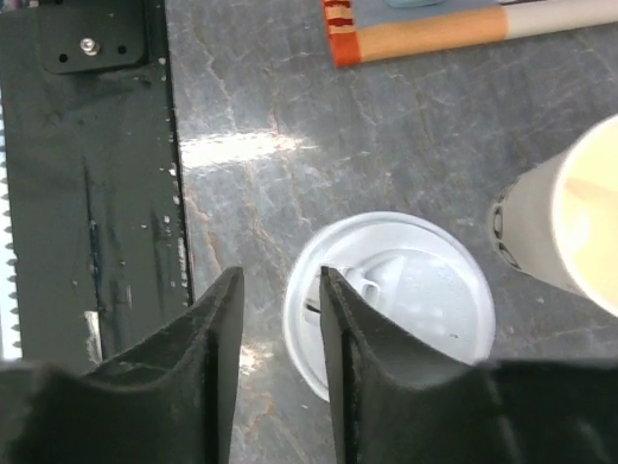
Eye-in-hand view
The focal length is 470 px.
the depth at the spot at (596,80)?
Approx. 301 mm.
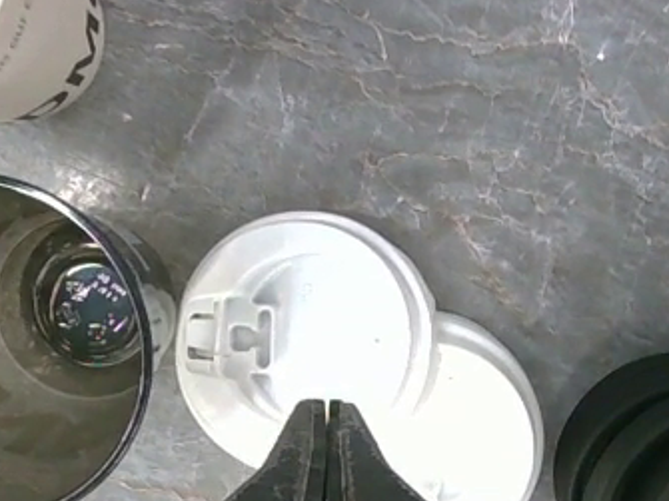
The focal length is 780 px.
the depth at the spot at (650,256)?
Approx. 279 mm.
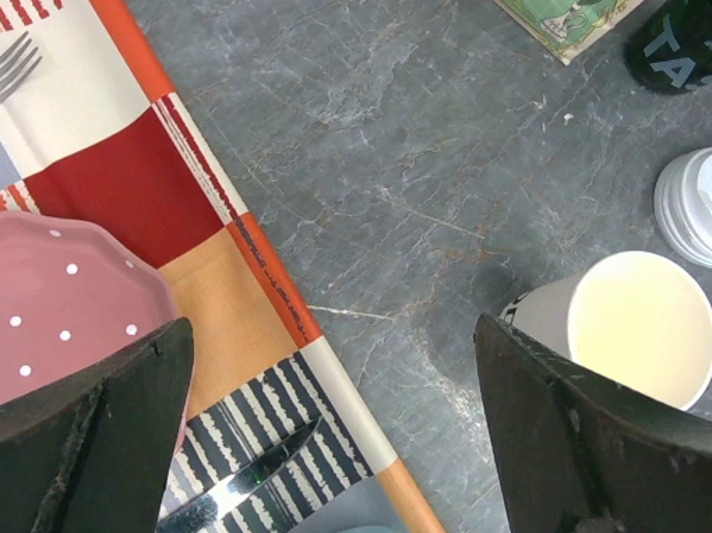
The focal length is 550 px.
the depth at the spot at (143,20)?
Approx. 367 mm.
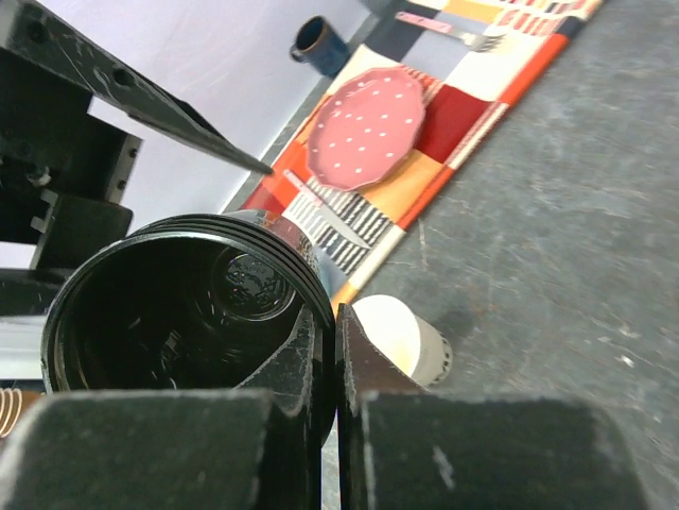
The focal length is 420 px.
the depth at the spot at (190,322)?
Approx. 173 mm.
